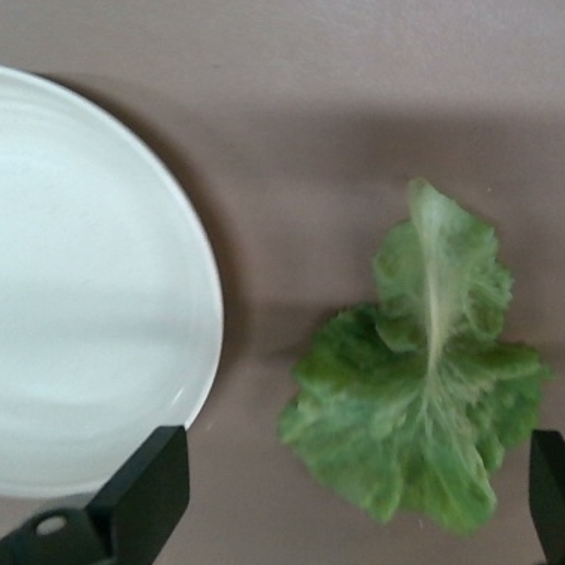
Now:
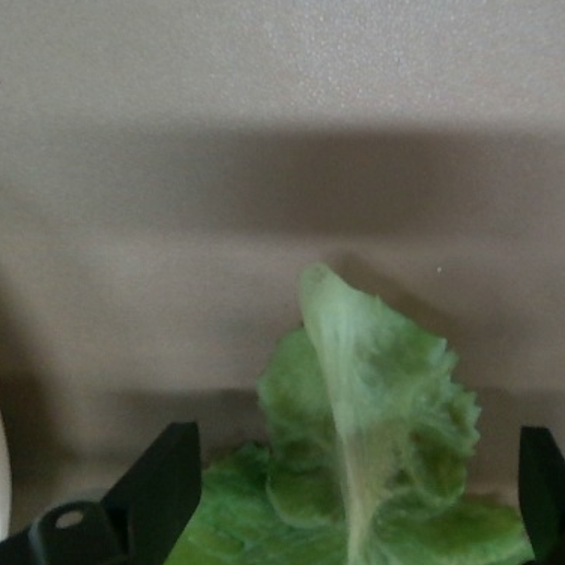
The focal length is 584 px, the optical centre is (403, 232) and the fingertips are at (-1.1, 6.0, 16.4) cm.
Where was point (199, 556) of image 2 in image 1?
[331, 369]
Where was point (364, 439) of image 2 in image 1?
[443, 288]
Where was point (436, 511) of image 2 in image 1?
[483, 346]
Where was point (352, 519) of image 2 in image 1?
[432, 342]
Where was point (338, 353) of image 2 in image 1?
[430, 232]
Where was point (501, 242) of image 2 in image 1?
[529, 172]
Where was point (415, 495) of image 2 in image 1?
[471, 331]
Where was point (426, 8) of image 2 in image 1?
[485, 19]
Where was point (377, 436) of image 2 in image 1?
[450, 288]
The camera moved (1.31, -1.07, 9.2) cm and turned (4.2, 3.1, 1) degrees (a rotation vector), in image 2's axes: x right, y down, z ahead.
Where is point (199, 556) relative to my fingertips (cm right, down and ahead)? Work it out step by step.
Same point in image 1: (331, 369)
Lens distortion: small
Corrected for the turn = (331, 369) rotated by (-4.2, -3.1, -1) degrees = (300, 418)
Shift in y = 418 - 556 = -138 px
Pixels from centre = 418 - 232 = 186 px
Depth = (focal length × move down - pixels from centre × move ahead) / shift = (584 × (-1.07) - 186 × 9.2) / (-138) = (-624.88 - 1711.2) / (-138) = -2336.08 / (-138) = 16.9 cm
Right of the camera ≈ -6.0 cm
Down from the camera ≈ 9.5 cm
Offset = (right, down, depth) - fingertips = (-6.0, 9.5, 16.9) - (-1.1, 6.0, 16.4) = (-4.9, 3.5, 0.5) cm
Between the fingers? no
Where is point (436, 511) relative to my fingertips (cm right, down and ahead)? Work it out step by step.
Same point in image 1: (483, 346)
Lens distortion: small
Corrected for the turn = (483, 346) rotated by (-4.2, -3.1, -1) degrees = (454, 389)
Shift in y = 389 - 511 = -122 px
Pixels from centre = 389 - 232 = 157 px
Depth = (focal length × move down - pixels from centre × move ahead) / shift = (584 × (-1.07) - 157 × 9.2) / (-122) = (-624.88 - 1444.4) / (-122) = -2069.28 / (-122) = 17.0 cm
Right of the camera = (x - centre x) × depth / focal length = (436 - 403) × 17.0 / 584 = 1.0 cm
Down from the camera = (y - centre y) × depth / focal length = (511 - 232) × 17.0 / 584 = 8.1 cm
Offset = (right, down, depth) - fingertips = (1.0, 8.1, 17.0) - (-1.1, 6.0, 16.4) = (2.1, 2.1, 0.6) cm
Between the fingers? no
